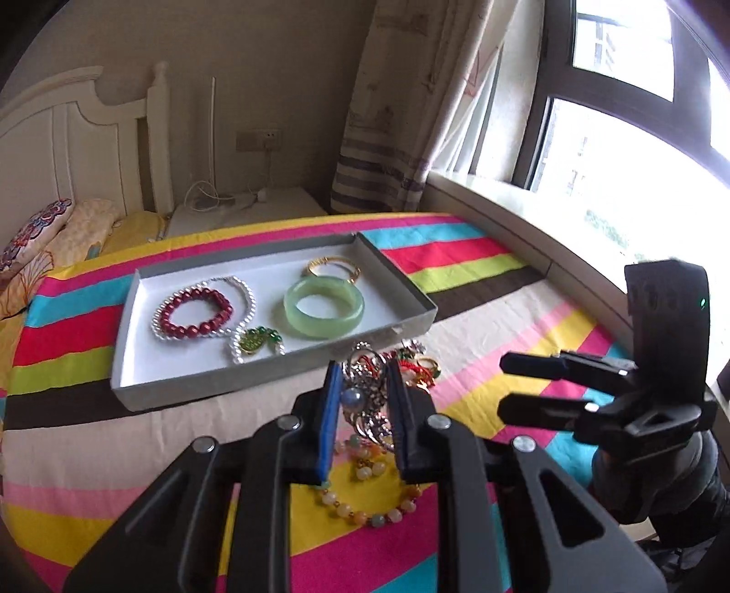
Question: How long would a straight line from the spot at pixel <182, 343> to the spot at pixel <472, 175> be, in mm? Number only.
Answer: 855

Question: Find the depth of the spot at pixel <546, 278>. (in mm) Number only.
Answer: 437

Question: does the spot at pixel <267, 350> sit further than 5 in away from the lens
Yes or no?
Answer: yes

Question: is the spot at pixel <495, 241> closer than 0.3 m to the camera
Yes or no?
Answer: no

